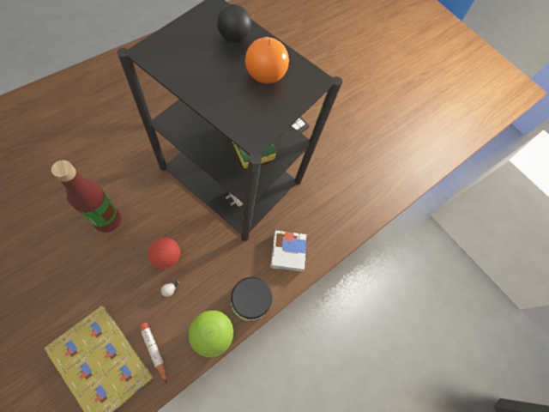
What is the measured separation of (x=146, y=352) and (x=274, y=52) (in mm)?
588

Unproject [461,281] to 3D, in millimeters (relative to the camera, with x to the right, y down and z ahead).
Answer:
(882, 357, 1645)

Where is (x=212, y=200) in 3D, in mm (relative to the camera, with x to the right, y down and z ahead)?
(-145, -13, 813)

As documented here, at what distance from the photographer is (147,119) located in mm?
654

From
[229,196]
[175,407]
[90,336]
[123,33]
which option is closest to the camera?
[90,336]

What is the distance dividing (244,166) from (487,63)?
94.4cm

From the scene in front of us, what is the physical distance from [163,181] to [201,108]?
372 mm

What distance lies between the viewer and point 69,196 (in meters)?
0.618

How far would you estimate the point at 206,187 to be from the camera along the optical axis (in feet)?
2.703

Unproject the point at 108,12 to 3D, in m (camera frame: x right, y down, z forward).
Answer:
(-0.969, -1.129, 2.041)

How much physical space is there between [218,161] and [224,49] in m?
0.200

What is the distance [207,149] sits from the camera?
2.189 ft

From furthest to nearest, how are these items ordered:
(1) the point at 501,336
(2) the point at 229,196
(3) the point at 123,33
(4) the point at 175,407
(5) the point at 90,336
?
1. (3) the point at 123,33
2. (1) the point at 501,336
3. (4) the point at 175,407
4. (2) the point at 229,196
5. (5) the point at 90,336

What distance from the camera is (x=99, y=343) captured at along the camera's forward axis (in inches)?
26.07

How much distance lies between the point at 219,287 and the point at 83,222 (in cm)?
32.9

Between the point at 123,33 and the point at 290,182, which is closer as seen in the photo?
the point at 290,182

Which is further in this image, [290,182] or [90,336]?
[290,182]

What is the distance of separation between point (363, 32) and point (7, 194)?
1.065 metres

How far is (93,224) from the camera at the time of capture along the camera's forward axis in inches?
28.14

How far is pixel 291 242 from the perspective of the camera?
0.772 m

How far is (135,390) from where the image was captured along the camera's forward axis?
639 mm

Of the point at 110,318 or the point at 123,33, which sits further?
the point at 123,33

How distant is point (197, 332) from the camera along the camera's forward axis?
0.637 meters
